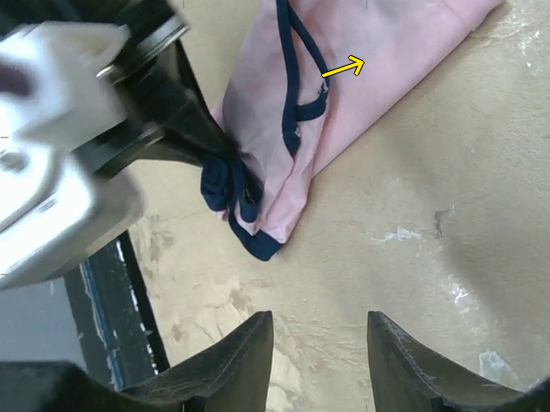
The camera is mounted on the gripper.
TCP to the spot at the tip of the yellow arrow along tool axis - 13.2cm
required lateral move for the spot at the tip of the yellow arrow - right
